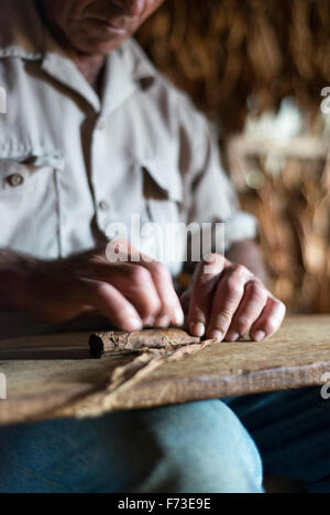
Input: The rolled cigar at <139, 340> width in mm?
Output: It's about 18 mm across.
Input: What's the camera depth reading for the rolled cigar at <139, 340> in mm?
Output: It's about 698 mm away.
